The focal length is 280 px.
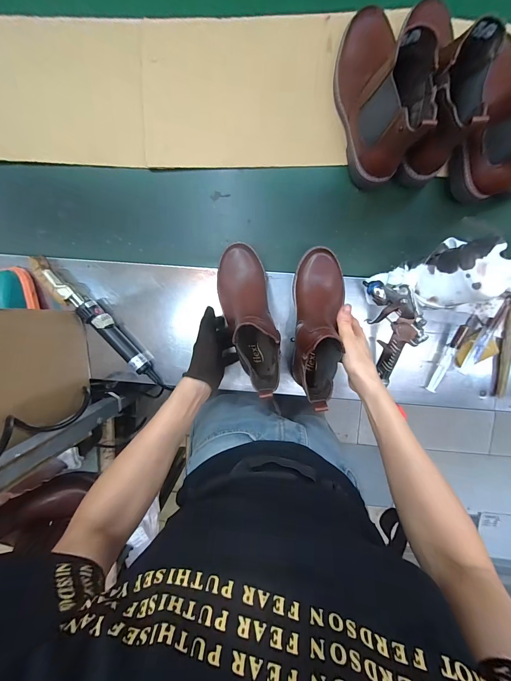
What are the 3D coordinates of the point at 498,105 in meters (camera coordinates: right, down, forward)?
(0.356, -0.344, 0.416)

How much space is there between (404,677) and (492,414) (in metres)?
1.61

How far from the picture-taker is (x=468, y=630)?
0.843 ft

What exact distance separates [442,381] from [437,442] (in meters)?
1.46

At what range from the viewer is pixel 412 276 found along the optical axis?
0.45 metres

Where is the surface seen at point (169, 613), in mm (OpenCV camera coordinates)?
(-48, 152, 158)

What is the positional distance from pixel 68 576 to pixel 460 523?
1.215 ft

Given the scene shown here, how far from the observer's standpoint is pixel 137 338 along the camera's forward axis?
1.855ft

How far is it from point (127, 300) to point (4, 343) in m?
0.20

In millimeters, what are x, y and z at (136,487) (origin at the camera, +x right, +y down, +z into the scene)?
(-144, 178, 345)

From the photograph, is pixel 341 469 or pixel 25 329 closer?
pixel 341 469

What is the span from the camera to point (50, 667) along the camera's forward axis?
5.43 inches

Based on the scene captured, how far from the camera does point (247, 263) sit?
485 mm

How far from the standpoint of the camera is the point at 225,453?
393 millimetres

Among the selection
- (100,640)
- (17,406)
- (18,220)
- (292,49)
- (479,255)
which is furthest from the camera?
(18,220)

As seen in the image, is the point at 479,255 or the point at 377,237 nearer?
the point at 479,255

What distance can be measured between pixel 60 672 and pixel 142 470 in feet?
0.72

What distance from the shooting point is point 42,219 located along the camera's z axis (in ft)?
1.88

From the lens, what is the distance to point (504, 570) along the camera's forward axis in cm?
161.3

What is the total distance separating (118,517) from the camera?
12.85 inches

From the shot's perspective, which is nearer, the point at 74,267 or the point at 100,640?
the point at 100,640

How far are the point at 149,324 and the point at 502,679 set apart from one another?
23.26 inches

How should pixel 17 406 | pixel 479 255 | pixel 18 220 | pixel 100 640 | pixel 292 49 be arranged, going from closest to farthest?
pixel 100 640
pixel 479 255
pixel 17 406
pixel 292 49
pixel 18 220
